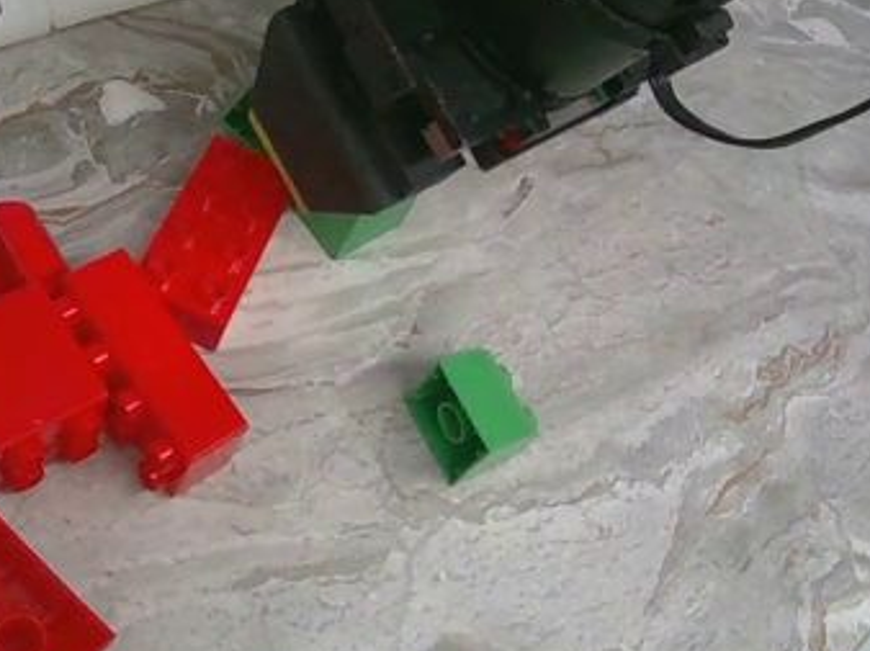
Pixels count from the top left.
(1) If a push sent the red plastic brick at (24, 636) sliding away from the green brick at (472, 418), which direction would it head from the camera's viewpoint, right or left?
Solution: Left
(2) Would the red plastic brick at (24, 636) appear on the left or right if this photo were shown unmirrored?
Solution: Left
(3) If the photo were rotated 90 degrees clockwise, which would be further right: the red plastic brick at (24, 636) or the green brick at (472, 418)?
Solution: The green brick
